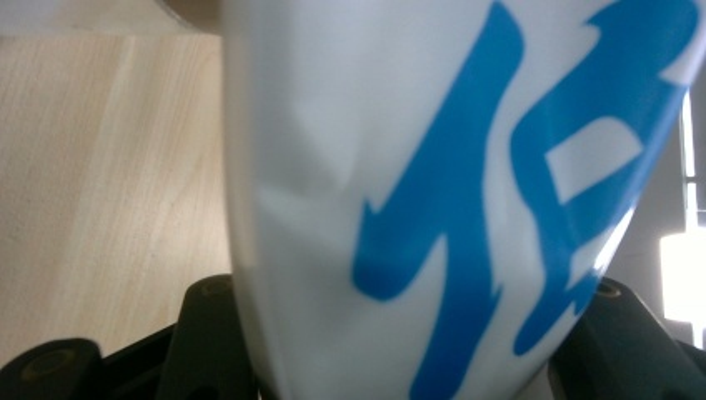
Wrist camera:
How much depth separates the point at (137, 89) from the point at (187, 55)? Around 31 mm deeper.
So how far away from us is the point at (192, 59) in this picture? It's about 194 mm away.
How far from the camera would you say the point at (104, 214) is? Around 147 mm.
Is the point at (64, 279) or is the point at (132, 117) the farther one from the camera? The point at (132, 117) sits farther back.
